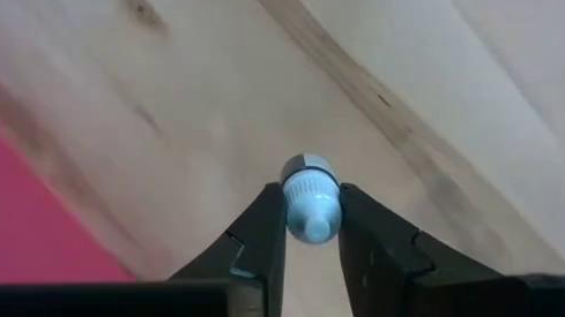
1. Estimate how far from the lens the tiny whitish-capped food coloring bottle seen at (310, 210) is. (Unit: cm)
9.3 cm
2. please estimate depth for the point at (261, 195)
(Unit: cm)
9.7 cm
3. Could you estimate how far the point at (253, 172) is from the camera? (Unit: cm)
16.0 cm
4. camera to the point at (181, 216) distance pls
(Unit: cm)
16.3 cm
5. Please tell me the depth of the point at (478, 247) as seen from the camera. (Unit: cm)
17.1 cm
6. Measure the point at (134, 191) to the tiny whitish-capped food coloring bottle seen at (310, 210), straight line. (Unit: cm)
9.6 cm
